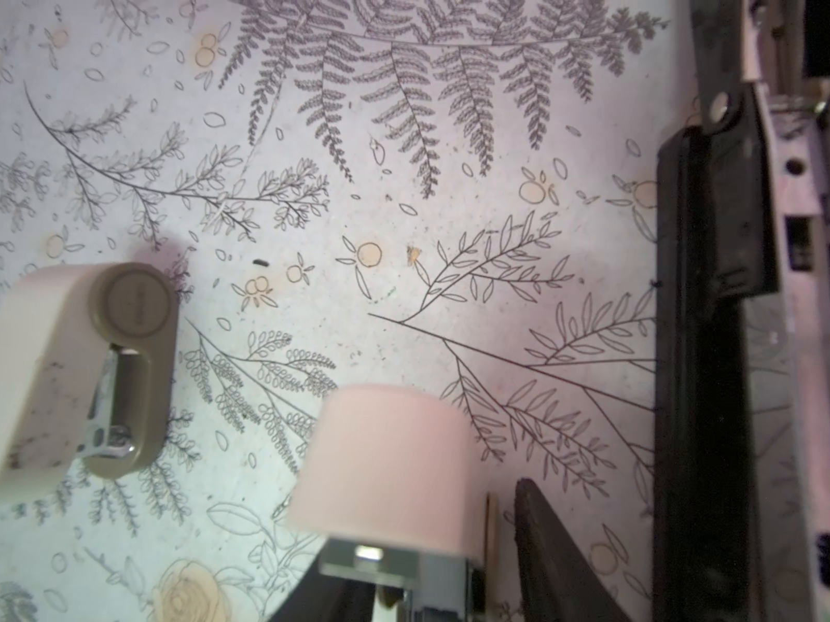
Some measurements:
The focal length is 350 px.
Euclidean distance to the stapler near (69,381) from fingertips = 4.4 in.
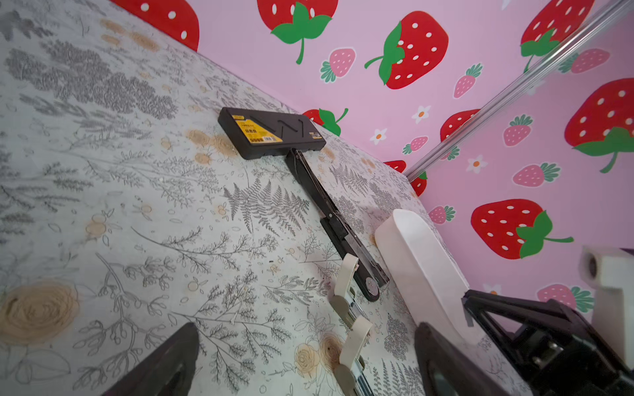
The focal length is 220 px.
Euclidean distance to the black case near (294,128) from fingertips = 17.0 in.
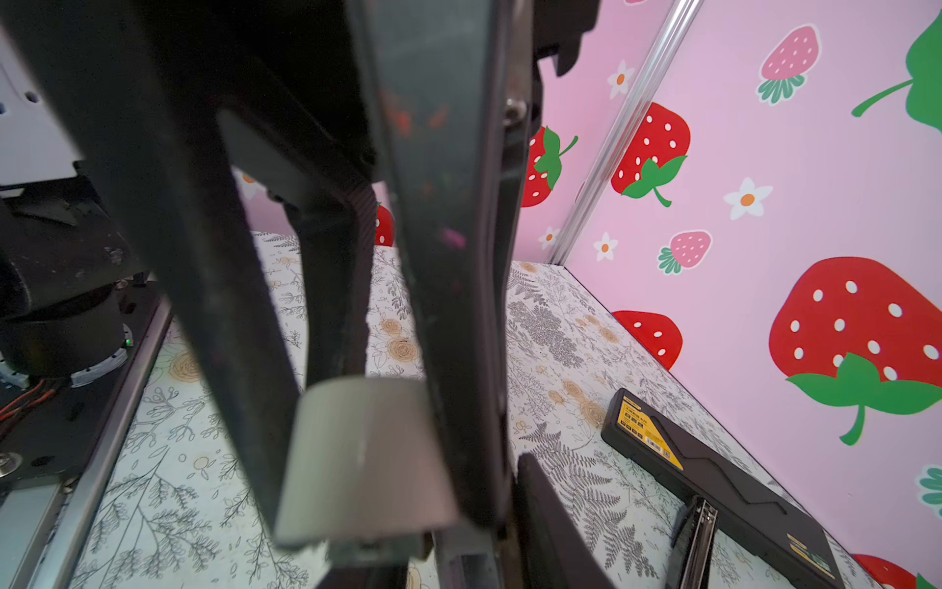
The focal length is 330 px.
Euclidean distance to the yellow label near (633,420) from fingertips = 15.7 in.
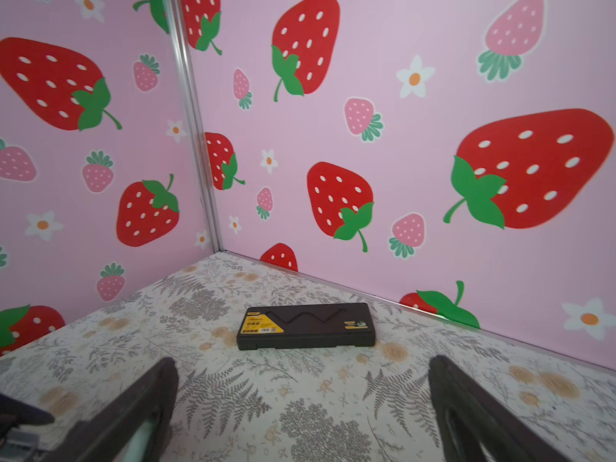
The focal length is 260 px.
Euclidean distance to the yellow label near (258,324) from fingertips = 16.6 in.
